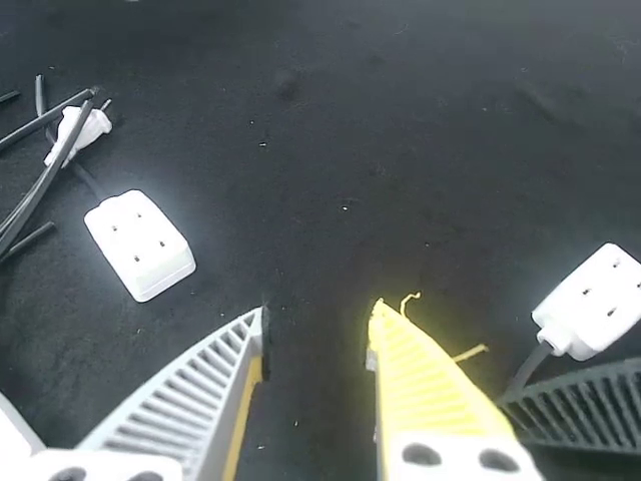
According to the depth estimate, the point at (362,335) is 0.20 metres from the camera.
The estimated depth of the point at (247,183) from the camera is 0.25 metres.
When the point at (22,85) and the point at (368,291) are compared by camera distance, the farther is the point at (22,85).
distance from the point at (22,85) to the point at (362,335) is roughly 0.27 metres
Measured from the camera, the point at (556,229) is 0.24 metres away.
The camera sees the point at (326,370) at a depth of 0.19 metres.
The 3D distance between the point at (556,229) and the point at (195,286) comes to 0.18 metres.
